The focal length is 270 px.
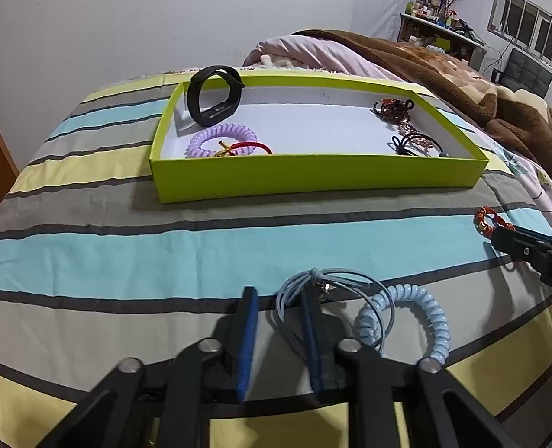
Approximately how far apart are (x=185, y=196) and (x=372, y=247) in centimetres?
12.0

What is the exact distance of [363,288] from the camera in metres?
0.14

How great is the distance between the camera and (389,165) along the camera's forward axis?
167 millimetres

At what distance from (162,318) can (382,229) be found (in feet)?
0.46

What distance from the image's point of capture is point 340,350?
7.5cm

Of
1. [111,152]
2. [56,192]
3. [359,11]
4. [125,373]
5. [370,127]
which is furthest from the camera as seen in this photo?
[359,11]

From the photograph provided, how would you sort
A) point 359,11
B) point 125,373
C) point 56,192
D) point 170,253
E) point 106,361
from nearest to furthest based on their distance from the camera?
1. point 125,373
2. point 106,361
3. point 170,253
4. point 56,192
5. point 359,11

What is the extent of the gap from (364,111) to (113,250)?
0.29 meters

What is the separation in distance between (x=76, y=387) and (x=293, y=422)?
106 mm

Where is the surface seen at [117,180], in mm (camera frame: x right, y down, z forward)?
(-122, -34, 178)

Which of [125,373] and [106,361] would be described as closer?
[125,373]

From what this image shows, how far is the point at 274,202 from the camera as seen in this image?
17.1 cm

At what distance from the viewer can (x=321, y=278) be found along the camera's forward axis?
5.02 inches

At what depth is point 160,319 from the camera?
0.12 meters

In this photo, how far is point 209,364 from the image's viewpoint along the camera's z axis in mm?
72

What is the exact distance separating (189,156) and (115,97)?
0.720ft

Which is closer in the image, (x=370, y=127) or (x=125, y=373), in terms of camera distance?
(x=125, y=373)

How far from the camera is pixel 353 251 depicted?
15.1cm

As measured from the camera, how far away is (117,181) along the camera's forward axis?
17.7 centimetres

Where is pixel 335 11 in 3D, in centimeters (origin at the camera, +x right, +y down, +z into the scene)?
(37.5, -136.2, 126.5)

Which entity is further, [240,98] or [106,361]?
[240,98]

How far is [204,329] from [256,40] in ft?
4.79

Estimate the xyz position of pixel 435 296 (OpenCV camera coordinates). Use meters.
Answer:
(0.094, 0.043, 0.133)
